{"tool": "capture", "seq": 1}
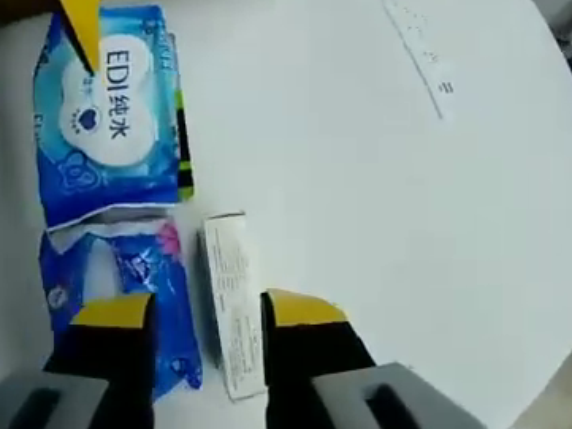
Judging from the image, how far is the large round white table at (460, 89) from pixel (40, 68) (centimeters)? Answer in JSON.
{"estimate_cm": 46.3}

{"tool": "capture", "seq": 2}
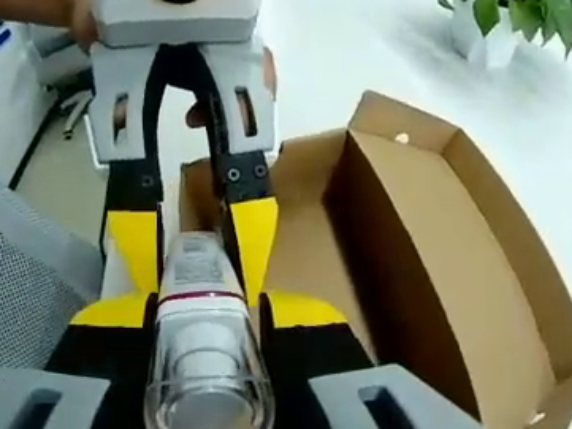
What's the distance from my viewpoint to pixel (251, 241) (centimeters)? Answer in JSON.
{"estimate_cm": 13.8}

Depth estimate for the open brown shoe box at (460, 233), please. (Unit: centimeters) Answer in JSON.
{"estimate_cm": 25.9}

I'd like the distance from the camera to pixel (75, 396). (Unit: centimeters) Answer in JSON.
{"estimate_cm": 5.0}

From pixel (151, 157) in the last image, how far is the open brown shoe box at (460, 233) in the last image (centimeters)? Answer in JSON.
{"estimate_cm": 24.8}

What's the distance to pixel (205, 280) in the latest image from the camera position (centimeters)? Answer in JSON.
{"estimate_cm": 10.9}

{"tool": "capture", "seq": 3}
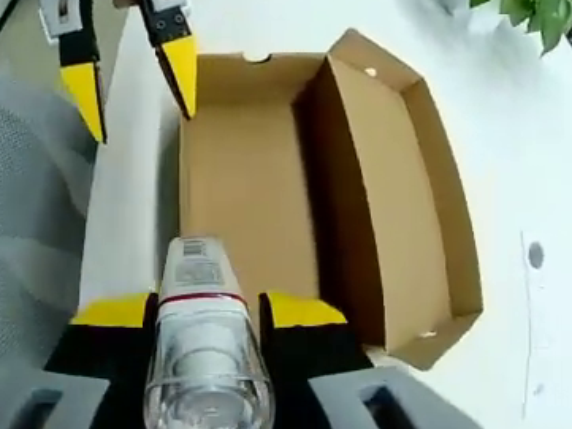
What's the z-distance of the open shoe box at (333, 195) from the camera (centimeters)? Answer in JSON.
{"estimate_cm": 34.1}

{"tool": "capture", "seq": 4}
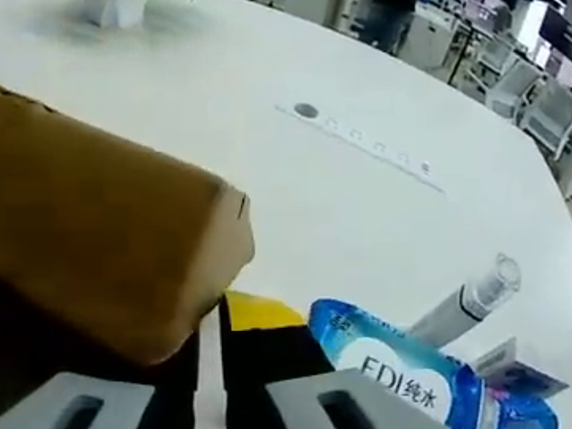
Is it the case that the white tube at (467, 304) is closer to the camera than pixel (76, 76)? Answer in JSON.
{"estimate": true}

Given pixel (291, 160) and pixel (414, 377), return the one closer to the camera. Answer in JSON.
{"estimate": "pixel (414, 377)"}

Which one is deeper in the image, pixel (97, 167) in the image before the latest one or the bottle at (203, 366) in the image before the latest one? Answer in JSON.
{"estimate": "pixel (97, 167) in the image before the latest one"}

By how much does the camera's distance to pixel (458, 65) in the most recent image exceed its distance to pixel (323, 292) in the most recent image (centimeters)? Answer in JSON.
{"estimate_cm": 260.8}

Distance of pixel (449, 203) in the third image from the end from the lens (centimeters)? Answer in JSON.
{"estimate_cm": 28.6}

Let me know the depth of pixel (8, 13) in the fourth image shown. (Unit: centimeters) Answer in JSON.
{"estimate_cm": 48.3}

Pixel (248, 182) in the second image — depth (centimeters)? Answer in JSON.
{"estimate_cm": 14.1}

